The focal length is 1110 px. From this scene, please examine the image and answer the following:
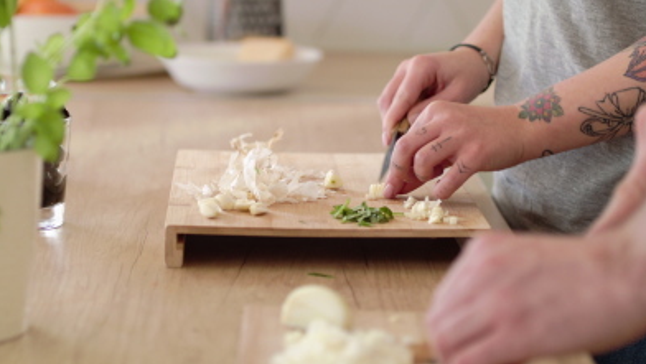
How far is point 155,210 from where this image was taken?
140 centimetres

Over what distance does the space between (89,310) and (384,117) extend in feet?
1.86

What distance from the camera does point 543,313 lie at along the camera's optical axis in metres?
0.76

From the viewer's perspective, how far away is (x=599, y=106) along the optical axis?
1.29 meters

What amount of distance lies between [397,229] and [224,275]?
0.62 ft

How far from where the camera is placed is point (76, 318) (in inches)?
39.7

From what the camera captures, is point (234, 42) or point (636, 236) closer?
point (636, 236)

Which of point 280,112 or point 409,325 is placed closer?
point 409,325

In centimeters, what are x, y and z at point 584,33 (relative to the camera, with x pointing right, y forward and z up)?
(33, 141, 19)

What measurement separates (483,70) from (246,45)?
2.95ft

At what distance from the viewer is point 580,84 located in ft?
4.25

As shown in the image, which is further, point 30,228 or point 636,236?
point 30,228

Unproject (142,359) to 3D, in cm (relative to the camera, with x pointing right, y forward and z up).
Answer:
(-15, 92, -15)

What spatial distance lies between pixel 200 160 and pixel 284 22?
1651mm

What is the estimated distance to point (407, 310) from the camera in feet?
3.45

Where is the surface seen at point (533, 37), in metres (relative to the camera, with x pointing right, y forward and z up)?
(0.28, 1.50, 0.19)

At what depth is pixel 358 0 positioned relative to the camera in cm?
306

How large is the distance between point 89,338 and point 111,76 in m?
1.61

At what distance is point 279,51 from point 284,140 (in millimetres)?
551

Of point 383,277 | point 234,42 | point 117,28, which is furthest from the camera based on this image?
point 234,42

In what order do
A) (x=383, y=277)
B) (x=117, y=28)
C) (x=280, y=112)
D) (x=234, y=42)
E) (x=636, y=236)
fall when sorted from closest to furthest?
(x=636, y=236) < (x=117, y=28) < (x=383, y=277) < (x=280, y=112) < (x=234, y=42)

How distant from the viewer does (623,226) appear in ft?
2.52

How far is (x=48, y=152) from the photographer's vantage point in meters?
0.87
